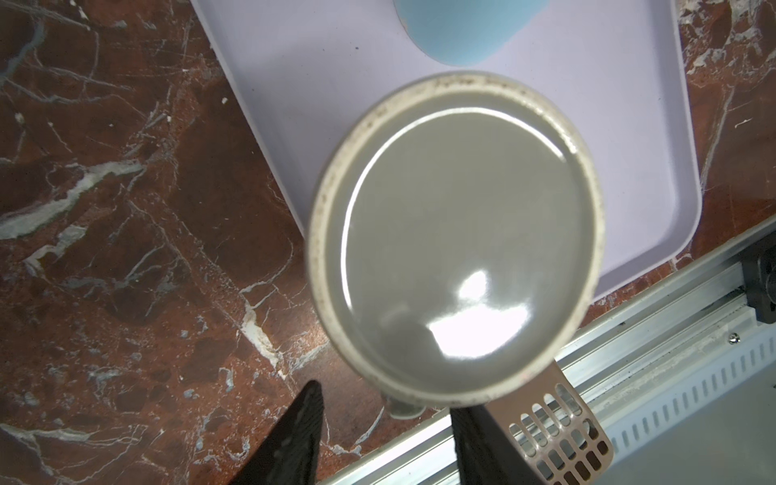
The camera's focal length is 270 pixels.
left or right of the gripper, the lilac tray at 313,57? left
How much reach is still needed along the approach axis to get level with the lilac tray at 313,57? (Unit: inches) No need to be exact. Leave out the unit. 5
